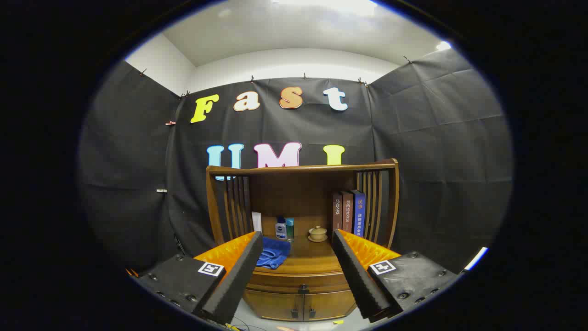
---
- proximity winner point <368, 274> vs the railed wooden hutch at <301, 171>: point <368, 274>
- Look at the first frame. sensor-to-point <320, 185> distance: 0.714 m
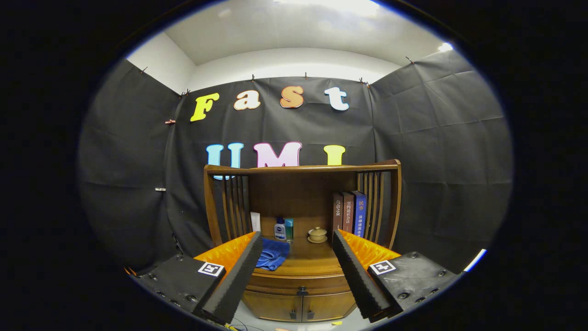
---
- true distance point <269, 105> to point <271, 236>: 1.072 m
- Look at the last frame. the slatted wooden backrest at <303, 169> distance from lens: 0.372 m
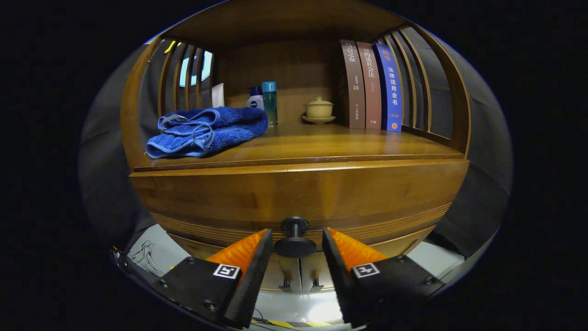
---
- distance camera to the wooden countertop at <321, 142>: 0.178 m
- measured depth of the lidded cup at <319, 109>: 0.334 m
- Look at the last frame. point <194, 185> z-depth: 0.124 m
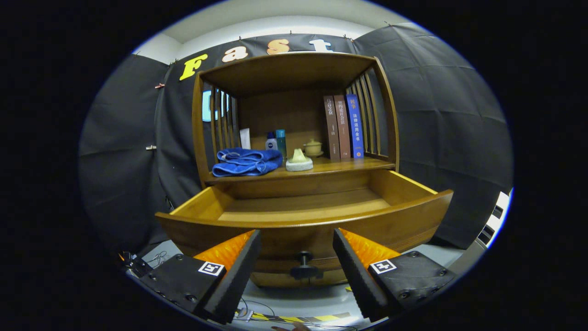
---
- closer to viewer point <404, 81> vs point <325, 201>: point <325, 201>
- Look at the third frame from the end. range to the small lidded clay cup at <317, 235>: 0.592 m
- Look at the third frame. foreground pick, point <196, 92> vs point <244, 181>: point <244, 181>
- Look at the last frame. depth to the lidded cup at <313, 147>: 0.583 m
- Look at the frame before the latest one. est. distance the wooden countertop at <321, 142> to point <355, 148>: 0.044 m
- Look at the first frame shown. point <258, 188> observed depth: 0.731 m
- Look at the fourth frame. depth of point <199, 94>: 0.298 m
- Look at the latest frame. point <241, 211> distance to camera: 0.401 m
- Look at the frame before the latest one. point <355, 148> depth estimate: 0.151 m
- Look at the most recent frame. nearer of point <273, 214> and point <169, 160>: point <273, 214>
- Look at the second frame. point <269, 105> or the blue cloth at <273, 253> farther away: point <269, 105>
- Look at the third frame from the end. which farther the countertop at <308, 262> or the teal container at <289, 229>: the teal container
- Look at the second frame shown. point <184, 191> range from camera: 0.996 m
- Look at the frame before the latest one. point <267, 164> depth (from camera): 0.130 m
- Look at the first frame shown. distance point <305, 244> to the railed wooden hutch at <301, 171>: 0.431 m
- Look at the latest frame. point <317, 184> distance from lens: 0.466 m
